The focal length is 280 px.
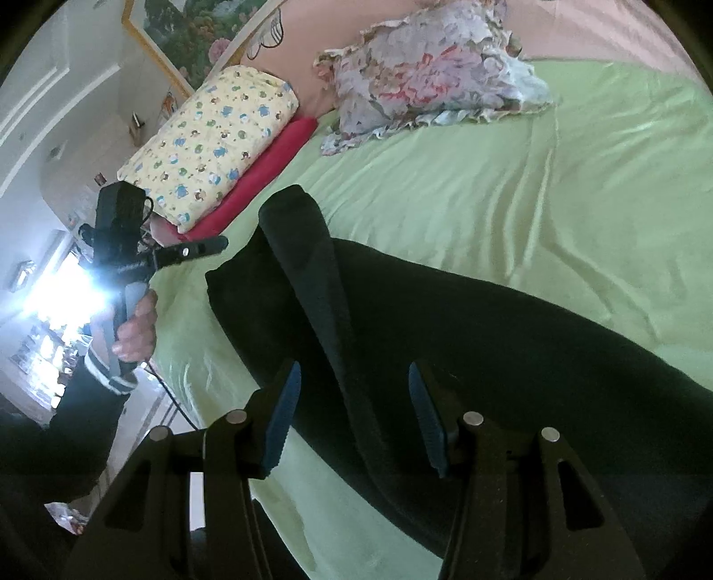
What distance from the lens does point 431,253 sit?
24.5cm

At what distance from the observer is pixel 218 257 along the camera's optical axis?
1.625 feet

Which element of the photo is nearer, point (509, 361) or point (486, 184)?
point (509, 361)

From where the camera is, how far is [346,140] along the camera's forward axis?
523mm

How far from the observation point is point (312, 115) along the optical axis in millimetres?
672

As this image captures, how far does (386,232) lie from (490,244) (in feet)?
0.391

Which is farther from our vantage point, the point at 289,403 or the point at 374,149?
the point at 374,149

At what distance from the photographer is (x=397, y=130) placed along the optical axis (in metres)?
0.423

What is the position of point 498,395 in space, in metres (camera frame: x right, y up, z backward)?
(0.076, -0.053, -0.122)

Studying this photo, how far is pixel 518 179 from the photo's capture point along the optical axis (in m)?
0.229

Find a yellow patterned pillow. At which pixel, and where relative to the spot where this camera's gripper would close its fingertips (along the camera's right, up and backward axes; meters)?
[214,138], offset (-0.364, 0.443, -0.434)

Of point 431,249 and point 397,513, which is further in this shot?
point 431,249

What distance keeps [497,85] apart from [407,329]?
0.409m

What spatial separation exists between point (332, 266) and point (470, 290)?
11.4 centimetres

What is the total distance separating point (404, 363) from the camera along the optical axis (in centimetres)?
15.8

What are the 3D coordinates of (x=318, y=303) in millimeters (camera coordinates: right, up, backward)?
(-27, -7, -208)

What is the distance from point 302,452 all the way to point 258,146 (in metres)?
0.703

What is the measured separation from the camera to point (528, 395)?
0.372ft
